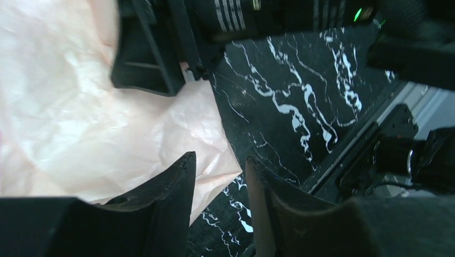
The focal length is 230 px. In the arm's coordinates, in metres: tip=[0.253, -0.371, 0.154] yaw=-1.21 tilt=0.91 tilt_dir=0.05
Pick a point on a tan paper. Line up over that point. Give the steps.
Tan paper: pixel (94, 136)
Spot straight below the gripper: (184, 145)
Gap right in the image ≈ -0.087 m
Gap up in the image ≈ 0.011 m
Image right, in the arm's axes = (cos(yaw), sin(yaw)) = (cos(-1.21), sin(-1.21)) = (0.353, -0.936)
Image up, in the arm's axes = (-sin(yaw), cos(yaw)) = (0.936, 0.353)
Move = gap right × image right + gap up × image up = -0.087 × (0.353, -0.936) + 0.011 × (0.936, 0.353) = (-0.020, 0.085) m
Target = tip + move = (0.253, -0.371) + (-0.020, 0.085) = (0.233, -0.286) m
Distance to move = √((-0.020)² + 0.085²) = 0.087 m
Lined up before the move (within 0.02 m)? 0.087 ≥ 0.02, so no
